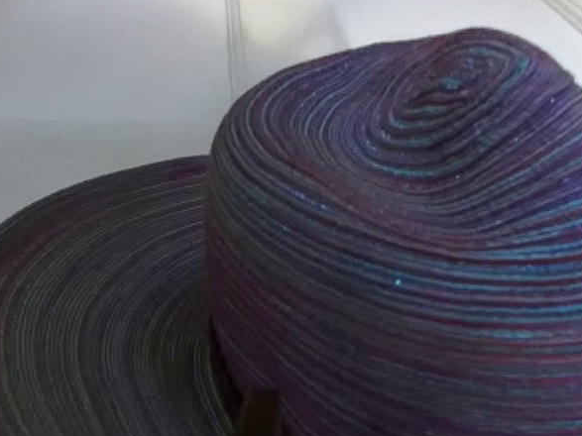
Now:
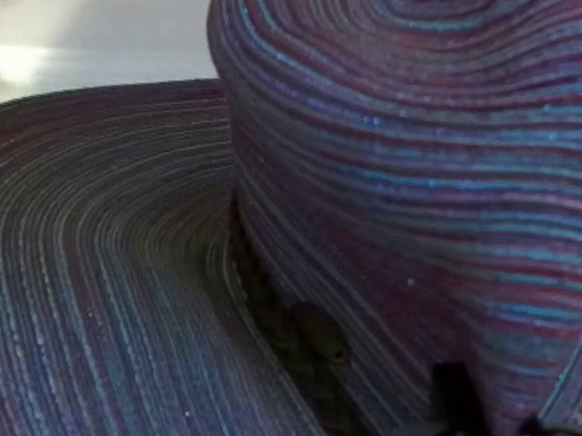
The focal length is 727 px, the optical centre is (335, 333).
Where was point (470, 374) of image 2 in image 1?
moved
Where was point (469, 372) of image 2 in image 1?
moved
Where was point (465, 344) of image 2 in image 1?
moved
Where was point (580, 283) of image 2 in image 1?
moved
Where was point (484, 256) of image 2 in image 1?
moved
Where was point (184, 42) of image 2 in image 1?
out of view
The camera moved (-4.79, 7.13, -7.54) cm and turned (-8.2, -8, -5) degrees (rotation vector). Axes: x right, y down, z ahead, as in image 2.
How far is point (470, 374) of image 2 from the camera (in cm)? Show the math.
Match in image 1: it moved, so can't triangulate
Estimated depth ≈ 16.4 cm
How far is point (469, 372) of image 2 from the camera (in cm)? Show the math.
Match in image 1: it moved, so can't triangulate
Estimated depth ≈ 16.3 cm
